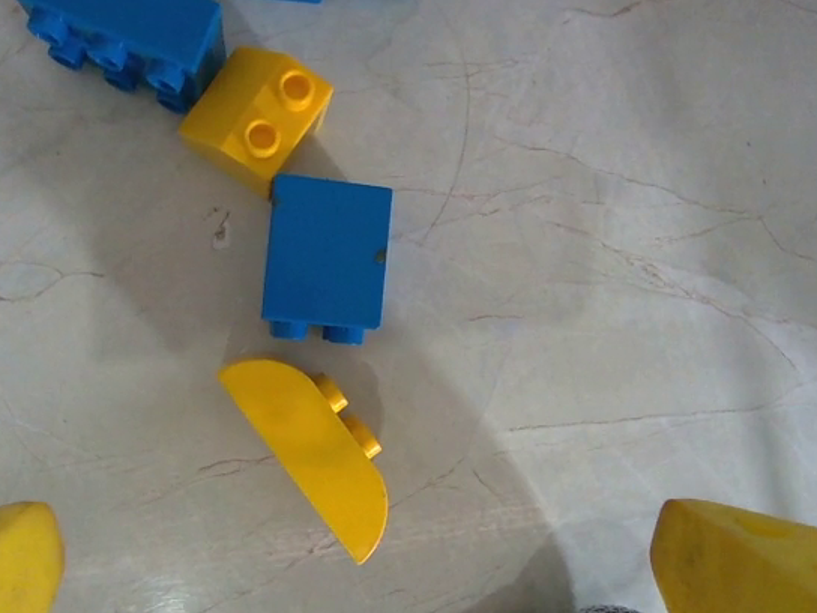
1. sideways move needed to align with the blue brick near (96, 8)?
6.4 cm left
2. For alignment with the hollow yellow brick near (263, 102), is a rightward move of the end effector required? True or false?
false
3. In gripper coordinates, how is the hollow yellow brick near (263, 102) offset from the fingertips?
2.3 cm left / 5.4 cm up / 9.6 cm forward
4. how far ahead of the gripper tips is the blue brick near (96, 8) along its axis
9.8 cm
